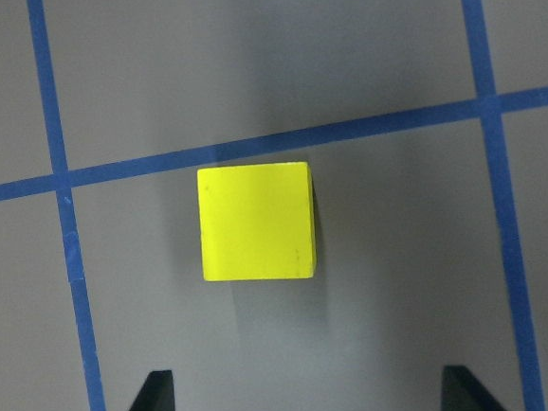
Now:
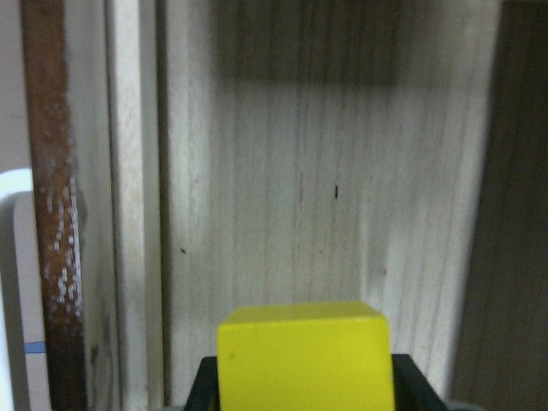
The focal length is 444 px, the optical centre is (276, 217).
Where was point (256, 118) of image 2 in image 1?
out of view
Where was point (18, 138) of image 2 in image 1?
out of view
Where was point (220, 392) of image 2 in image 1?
moved
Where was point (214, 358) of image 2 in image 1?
on the gripper
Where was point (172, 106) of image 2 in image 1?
out of view
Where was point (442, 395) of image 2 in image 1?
out of view
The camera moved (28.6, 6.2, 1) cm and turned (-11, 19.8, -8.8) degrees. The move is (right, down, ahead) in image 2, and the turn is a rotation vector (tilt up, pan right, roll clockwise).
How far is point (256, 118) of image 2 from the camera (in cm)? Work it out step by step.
Match in image 1: out of view, so can't triangulate
Depth by eye ~ 17.1 cm
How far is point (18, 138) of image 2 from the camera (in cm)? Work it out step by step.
Match in image 1: out of view, so can't triangulate
Depth by eye ~ 28.1 cm
